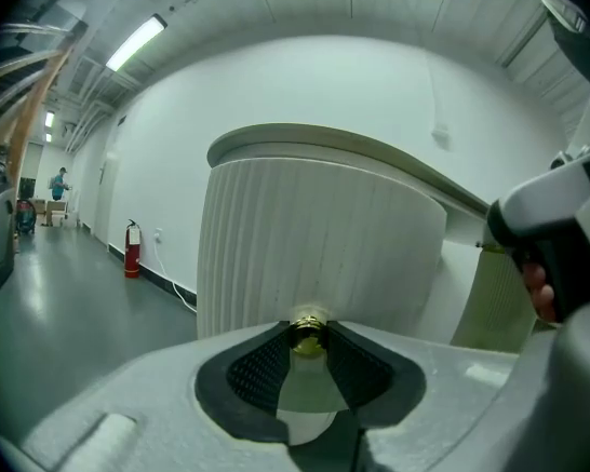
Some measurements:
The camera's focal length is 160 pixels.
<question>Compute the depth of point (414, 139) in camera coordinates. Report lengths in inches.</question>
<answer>I'd say 25.4 inches.</answer>
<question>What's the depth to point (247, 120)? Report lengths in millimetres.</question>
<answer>Roughly 894 millimetres from the viewpoint.</answer>
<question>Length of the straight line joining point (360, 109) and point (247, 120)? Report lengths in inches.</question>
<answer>About 26.1 inches apart.</answer>
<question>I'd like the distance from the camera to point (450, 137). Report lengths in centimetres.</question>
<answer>It's about 58.5 centimetres away.</answer>
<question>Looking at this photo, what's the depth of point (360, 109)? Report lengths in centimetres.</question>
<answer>It's about 71.6 centimetres away.</answer>
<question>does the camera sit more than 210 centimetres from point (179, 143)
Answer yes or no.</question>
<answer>No</answer>
